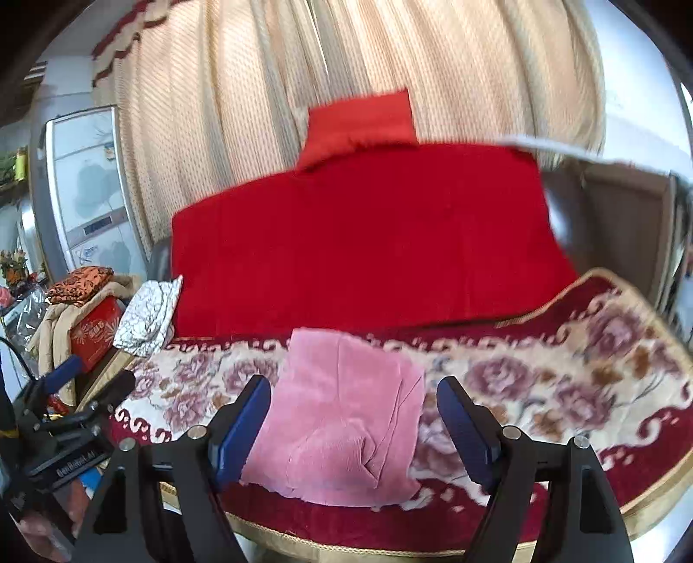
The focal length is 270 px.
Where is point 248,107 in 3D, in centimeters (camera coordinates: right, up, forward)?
(-42.7, 82.3, 82.2)

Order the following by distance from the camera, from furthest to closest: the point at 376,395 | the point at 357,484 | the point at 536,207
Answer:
the point at 536,207
the point at 376,395
the point at 357,484

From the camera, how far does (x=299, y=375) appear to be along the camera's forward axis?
1.356 feet

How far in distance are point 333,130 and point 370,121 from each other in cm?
12.9

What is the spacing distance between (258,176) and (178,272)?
0.52 m

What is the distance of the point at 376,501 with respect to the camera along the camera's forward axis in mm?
258

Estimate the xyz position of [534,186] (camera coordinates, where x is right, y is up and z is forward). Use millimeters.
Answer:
(556, 361, 607)

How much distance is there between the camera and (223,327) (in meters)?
0.79

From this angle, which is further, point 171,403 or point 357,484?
point 171,403

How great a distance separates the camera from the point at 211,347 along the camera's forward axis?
717mm

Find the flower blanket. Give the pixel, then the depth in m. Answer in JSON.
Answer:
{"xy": [541, 381], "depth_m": 0.381}

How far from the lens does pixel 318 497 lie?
282mm

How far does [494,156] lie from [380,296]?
0.56m

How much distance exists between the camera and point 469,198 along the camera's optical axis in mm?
636

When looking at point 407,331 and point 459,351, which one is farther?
point 407,331

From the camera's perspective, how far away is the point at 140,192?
1.02m

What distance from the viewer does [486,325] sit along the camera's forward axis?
58.0 centimetres

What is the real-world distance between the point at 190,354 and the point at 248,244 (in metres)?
0.40
